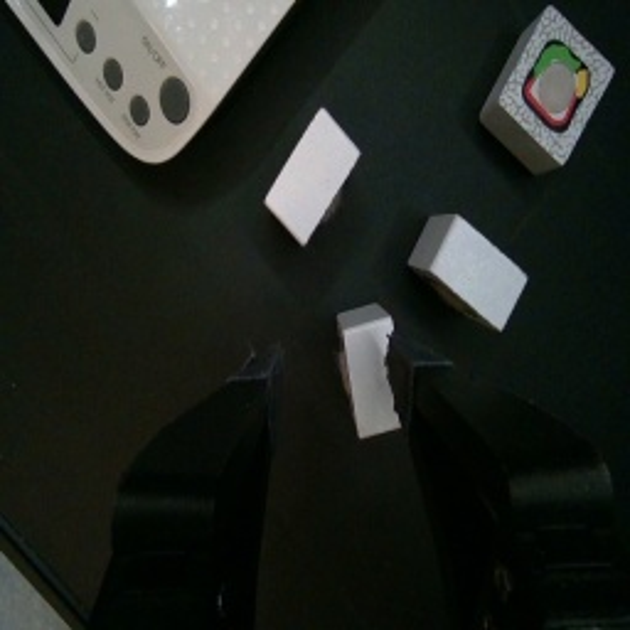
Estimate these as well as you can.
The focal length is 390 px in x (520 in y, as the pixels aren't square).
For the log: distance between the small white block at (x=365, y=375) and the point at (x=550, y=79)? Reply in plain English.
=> They're about 0.137 metres apart.
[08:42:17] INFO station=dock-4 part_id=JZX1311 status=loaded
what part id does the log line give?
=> the part id in the log is JZX1311.
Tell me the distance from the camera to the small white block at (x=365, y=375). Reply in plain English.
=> Its depth is about 0.177 metres.
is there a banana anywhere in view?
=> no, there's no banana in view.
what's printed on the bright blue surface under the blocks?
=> the surface under the blocks is actually black, not bright blue, and it looks plain.
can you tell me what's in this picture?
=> a dark gripper is reaching over a black surface with a few pale blocks, one with a colourful design on top, and part of a white device with round grey buttons.
